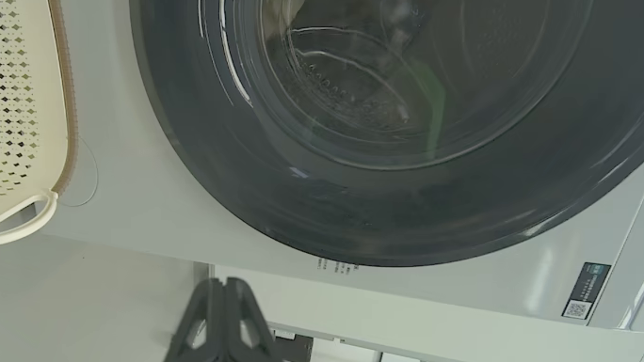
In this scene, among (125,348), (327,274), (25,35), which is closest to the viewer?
(25,35)

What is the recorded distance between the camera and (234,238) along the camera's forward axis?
0.514 m

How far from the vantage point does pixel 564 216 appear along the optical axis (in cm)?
43.2

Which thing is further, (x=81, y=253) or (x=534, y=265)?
(x=81, y=253)

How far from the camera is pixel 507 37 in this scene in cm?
44.2

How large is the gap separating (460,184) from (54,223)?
47.9 centimetres

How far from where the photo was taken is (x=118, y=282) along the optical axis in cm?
83.9

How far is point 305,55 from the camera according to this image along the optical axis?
18.81 inches

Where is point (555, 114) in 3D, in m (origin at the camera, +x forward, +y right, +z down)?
(0.427, 0.188, -0.053)

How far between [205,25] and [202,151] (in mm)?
118

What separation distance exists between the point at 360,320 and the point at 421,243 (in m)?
0.988

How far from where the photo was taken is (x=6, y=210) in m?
0.378

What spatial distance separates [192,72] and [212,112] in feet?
0.135

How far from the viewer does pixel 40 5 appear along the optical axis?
404 mm

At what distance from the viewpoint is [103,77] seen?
0.466 m

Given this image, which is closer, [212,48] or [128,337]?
[212,48]

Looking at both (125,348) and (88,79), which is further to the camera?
(125,348)

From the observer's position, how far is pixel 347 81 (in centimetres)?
47.8

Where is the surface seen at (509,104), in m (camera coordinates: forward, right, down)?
(0.440, 0.157, -0.064)

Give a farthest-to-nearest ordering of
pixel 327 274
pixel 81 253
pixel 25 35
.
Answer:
pixel 81 253, pixel 327 274, pixel 25 35

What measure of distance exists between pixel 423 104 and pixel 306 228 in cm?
16.0

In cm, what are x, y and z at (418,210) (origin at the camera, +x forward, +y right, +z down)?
(45.1, 8.7, 2.9)

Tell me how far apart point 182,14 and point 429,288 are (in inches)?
14.54
